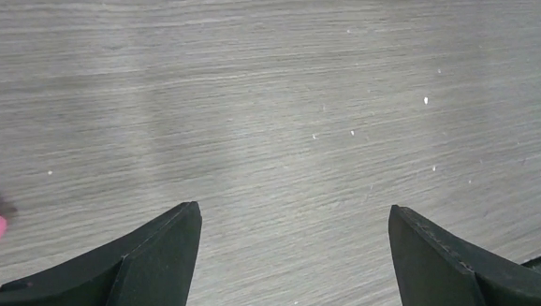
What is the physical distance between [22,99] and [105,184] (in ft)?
0.212

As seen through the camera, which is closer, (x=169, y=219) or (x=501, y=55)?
(x=169, y=219)

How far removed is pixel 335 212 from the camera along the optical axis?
320 millimetres

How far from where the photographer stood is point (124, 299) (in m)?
0.088

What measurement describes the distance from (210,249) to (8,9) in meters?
0.184

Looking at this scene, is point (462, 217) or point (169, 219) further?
point (462, 217)

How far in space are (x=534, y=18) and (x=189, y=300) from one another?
1.366 ft

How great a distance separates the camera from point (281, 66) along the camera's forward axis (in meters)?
0.291

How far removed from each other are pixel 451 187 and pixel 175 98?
10.23 inches

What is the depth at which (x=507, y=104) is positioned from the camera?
385mm

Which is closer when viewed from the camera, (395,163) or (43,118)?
(43,118)

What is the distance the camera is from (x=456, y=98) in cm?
35.8

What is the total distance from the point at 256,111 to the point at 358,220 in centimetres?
12.5

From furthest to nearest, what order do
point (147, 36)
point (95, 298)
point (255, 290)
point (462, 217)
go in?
point (462, 217) → point (255, 290) → point (147, 36) → point (95, 298)

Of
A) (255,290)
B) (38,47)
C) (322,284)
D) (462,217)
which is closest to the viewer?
(38,47)

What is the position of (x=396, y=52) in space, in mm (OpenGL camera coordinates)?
(105, 83, -328)

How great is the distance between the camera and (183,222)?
0.132 m

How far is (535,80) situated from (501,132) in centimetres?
7.3

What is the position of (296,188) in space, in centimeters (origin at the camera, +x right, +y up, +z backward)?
(2.0, -2.7, -30.4)

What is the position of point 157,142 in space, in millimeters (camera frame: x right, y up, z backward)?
(-71, 6, -264)

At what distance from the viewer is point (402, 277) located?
0.127m

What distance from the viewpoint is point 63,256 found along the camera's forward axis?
0.250 meters

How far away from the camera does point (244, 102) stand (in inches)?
11.17
